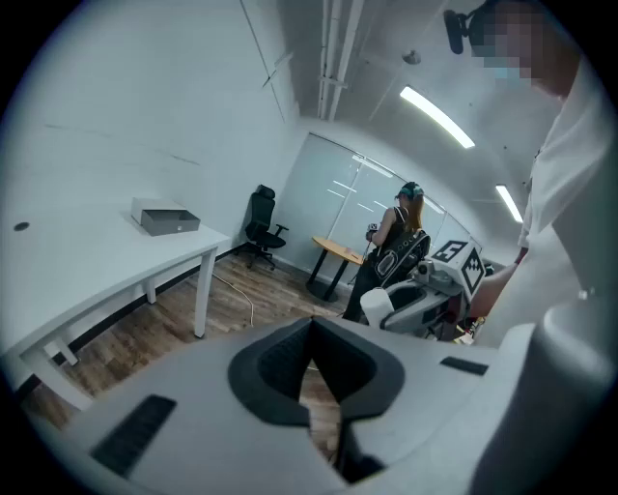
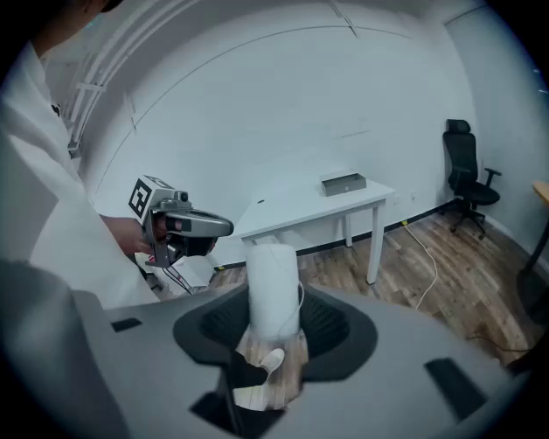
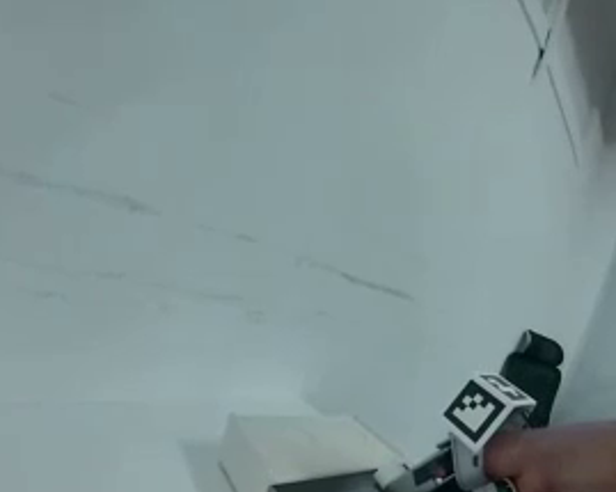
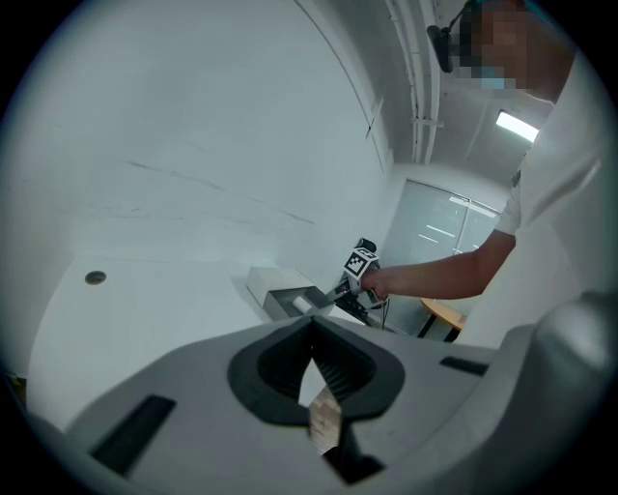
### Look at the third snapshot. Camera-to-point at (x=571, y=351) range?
It's roughly 6 ft from the lens.

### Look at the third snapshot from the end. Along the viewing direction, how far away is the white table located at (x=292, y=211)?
I'd estimate 2 ft.

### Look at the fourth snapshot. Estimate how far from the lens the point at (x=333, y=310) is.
About 2 ft from the camera.

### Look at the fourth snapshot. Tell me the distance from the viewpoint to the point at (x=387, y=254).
Its depth is about 8 ft.

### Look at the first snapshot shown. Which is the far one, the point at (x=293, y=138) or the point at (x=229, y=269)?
I think the point at (x=293, y=138).

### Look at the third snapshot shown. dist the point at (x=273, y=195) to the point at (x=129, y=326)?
About 1 ft, straight-line.

